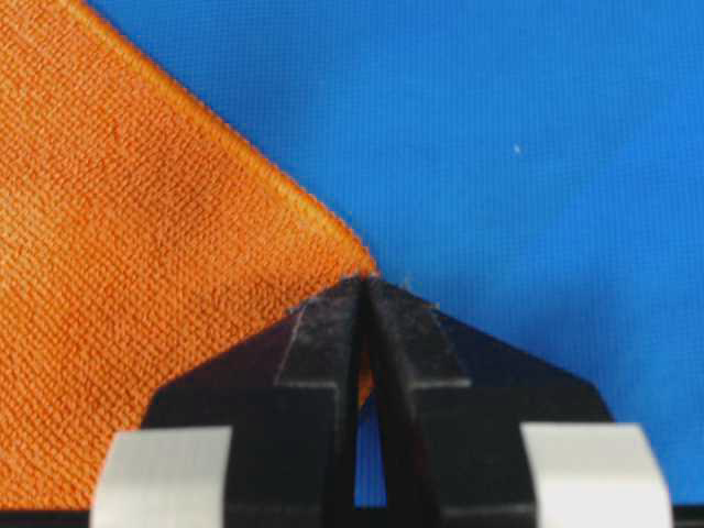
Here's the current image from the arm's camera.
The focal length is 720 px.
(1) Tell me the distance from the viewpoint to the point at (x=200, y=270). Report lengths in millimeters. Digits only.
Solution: 152
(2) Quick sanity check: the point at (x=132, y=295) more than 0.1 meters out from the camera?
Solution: yes
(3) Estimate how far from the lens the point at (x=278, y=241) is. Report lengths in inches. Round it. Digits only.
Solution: 6
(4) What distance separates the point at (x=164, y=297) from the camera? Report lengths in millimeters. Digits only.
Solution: 151
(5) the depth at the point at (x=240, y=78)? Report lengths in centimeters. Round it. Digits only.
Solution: 17
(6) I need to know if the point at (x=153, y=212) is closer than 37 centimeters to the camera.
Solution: yes
